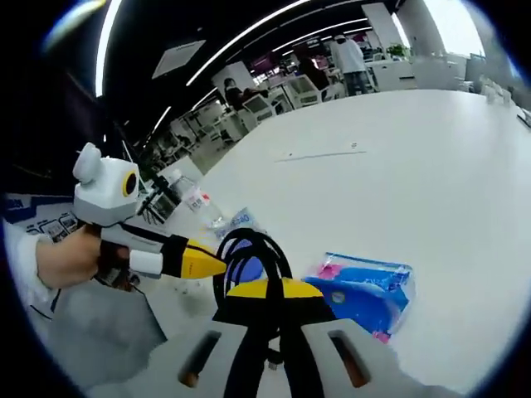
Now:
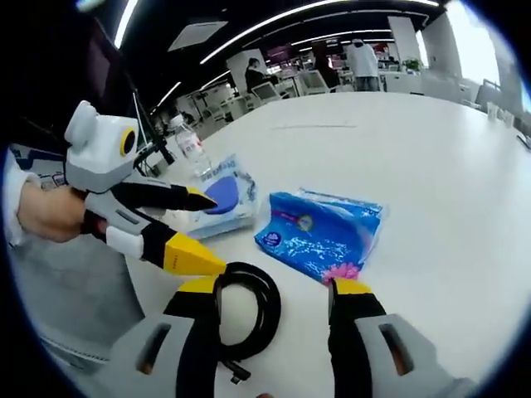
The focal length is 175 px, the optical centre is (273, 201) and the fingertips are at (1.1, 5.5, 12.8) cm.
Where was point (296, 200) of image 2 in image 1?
[329, 281]
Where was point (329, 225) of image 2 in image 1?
[361, 299]
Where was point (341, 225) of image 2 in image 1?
[371, 298]
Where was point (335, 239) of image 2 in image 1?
[366, 310]
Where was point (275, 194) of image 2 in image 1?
[308, 278]
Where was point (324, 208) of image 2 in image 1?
[355, 286]
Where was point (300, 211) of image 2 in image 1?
[333, 288]
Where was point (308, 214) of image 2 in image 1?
[340, 290]
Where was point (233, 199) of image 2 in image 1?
[257, 271]
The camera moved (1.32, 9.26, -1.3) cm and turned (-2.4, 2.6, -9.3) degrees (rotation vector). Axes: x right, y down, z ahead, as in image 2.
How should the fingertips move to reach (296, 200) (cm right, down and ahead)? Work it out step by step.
In image 1: (329, 281)
Lens distortion: too large to triangulate
Depth by eye ≈ 19.5 cm
Right of the camera = (x - centre x) × depth / focal length = (296 - 273) × 19.5 / 175 = 2.6 cm
Down from the camera = (y - centre y) × depth / focal length = (200 - 201) × 19.5 / 175 = -0.1 cm
From the fingertips = (right, down, depth) - fingertips = (2.6, -0.1, 19.5) - (1.1, 5.5, 12.8) = (1.5, -5.6, 6.7) cm
Between the fingers? no
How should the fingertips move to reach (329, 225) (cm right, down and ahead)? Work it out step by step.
In image 1: (361, 299)
Lens distortion: too large to triangulate
Depth by eye ≈ 17.6 cm
Right of the camera ≈ 5.9 cm
Down from the camera ≈ 2.6 cm
From the fingertips = (right, down, depth) - fingertips = (5.9, 2.6, 17.6) - (1.1, 5.5, 12.8) = (4.8, -2.9, 4.8) cm
Between the fingers? no
